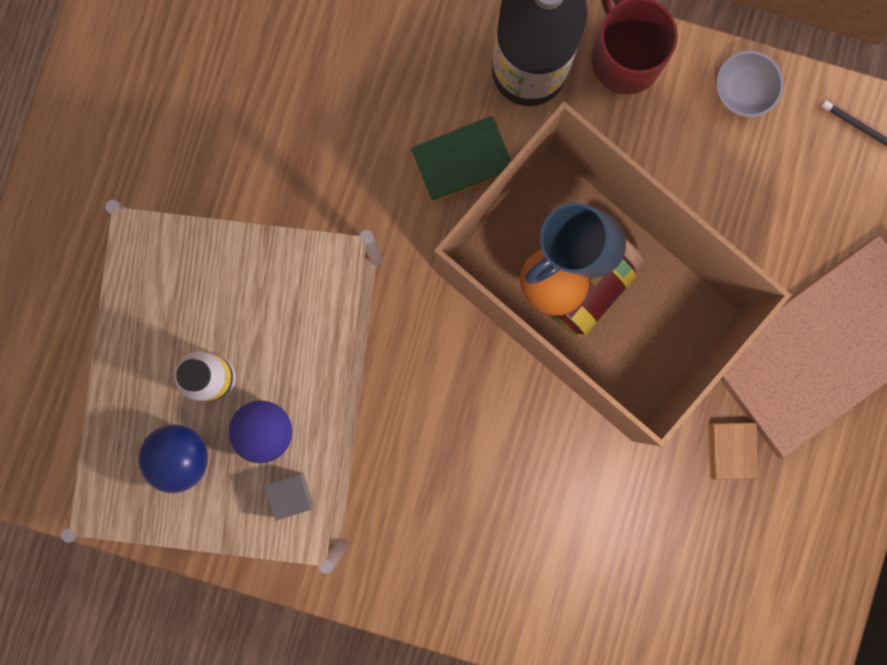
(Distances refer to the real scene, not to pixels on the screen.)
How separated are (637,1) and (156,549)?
32.36 inches

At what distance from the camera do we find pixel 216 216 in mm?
1613

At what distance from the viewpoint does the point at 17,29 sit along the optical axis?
2.431m

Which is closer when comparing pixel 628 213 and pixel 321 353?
pixel 321 353

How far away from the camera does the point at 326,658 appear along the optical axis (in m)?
2.371

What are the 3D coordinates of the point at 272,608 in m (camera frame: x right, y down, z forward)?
(-0.293, 0.473, 2.376)

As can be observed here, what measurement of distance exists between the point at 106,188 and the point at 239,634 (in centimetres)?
102.2

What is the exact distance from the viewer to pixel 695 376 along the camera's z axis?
1.507 m

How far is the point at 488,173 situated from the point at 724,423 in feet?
1.284

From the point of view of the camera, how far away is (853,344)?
157.2 centimetres

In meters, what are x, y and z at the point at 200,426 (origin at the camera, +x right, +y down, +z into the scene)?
(-0.241, 0.094, 1.380)

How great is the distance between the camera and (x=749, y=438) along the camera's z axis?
1.567 meters

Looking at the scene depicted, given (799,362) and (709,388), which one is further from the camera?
(799,362)

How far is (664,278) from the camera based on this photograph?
5.270 feet

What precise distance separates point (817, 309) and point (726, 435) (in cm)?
17.7

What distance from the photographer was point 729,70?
161.3 cm
